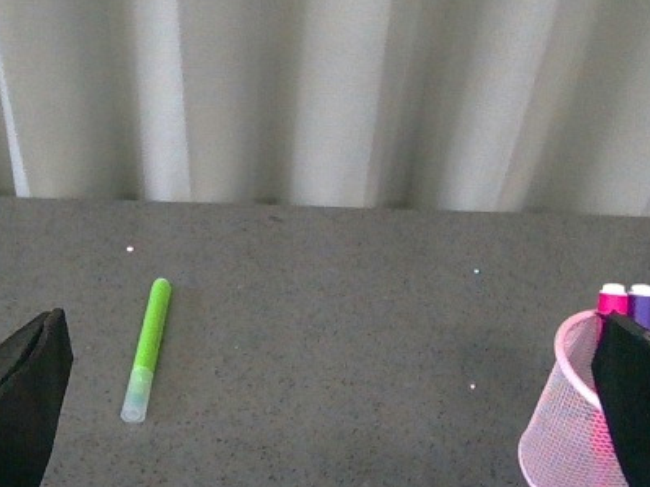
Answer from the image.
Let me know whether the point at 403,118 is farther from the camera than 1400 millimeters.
No
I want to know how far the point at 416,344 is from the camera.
51.1 centimeters
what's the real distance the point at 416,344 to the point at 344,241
13.8 centimeters
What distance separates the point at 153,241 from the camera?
58.4 centimeters
